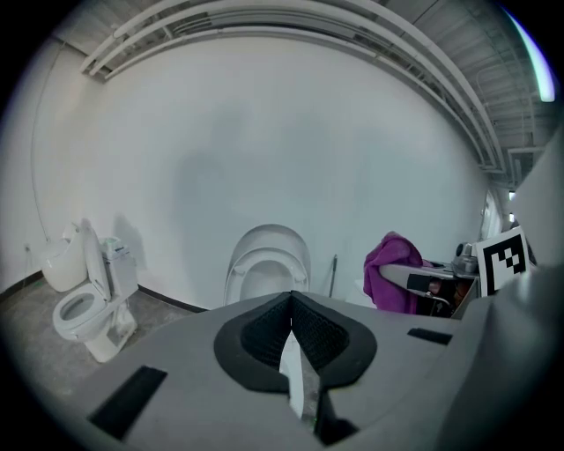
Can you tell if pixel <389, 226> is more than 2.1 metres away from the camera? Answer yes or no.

No

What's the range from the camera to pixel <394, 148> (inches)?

32.5 inches

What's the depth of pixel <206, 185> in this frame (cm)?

79.6 centimetres

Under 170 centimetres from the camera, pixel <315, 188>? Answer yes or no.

Yes

